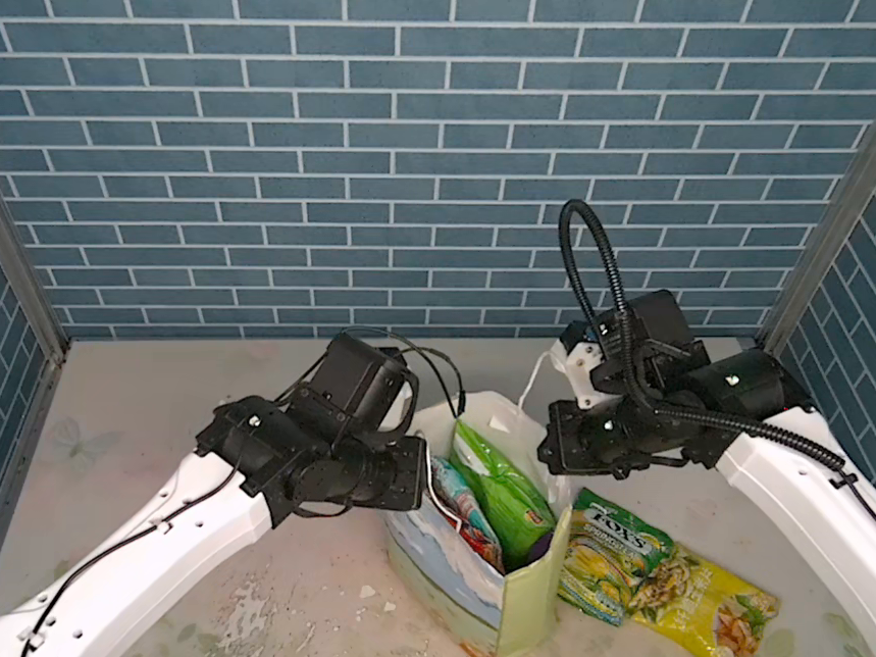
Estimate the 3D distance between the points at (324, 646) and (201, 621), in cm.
15.7
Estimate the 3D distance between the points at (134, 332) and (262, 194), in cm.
37.0
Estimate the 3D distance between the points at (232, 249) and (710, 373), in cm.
78.1
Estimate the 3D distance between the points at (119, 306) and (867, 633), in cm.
109.0
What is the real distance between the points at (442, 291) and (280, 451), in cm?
73.6
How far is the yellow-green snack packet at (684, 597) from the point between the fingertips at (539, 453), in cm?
29.9
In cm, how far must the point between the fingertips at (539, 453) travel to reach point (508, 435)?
6.3
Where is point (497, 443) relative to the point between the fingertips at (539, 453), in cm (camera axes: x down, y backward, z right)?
-0.7, -7.8, -3.3
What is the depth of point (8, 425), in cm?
113.0
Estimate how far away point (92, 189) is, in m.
1.050
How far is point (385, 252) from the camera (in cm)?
113.5
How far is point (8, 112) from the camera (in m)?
0.964
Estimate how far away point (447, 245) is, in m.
1.120
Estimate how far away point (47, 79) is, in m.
0.929
